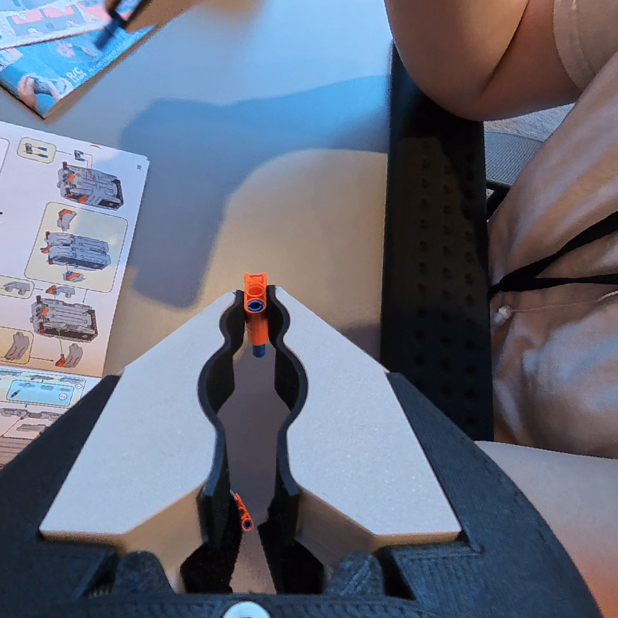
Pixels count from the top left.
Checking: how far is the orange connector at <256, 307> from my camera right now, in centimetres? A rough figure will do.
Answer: 14cm
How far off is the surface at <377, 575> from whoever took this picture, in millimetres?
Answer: 58mm
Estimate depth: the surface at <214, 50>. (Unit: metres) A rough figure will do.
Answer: 0.40m
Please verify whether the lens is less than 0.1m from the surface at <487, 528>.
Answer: yes
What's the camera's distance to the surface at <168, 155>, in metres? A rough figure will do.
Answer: 0.35m
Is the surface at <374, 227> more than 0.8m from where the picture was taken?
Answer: no
